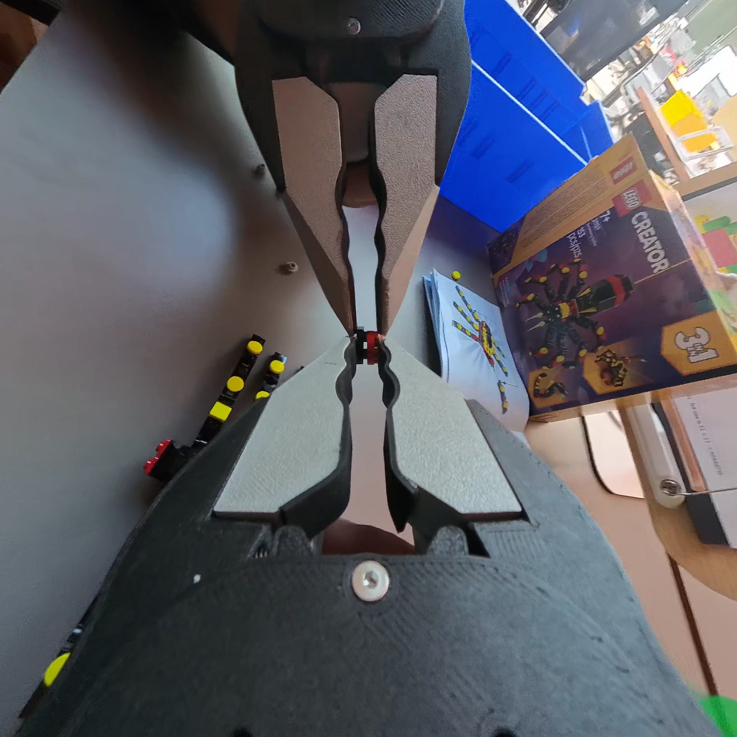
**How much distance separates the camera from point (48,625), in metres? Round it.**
Roughly 0.11 metres from the viewpoint.

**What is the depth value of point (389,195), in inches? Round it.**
The camera is 5 inches from point (389,195).

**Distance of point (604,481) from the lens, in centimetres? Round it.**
It's about 31 centimetres away.

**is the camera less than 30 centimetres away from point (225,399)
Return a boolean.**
true

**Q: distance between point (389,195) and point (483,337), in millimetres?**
Around 183 millimetres, point to point.

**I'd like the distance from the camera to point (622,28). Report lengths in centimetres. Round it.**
Looks like 97 centimetres.

